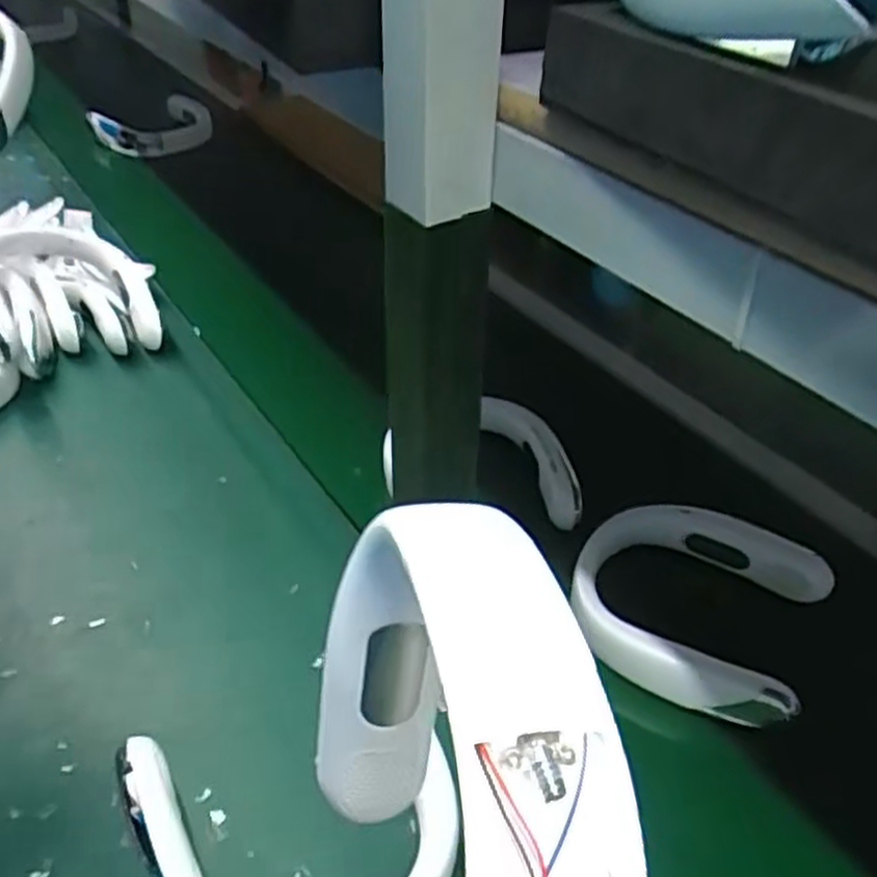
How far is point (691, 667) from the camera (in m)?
0.660
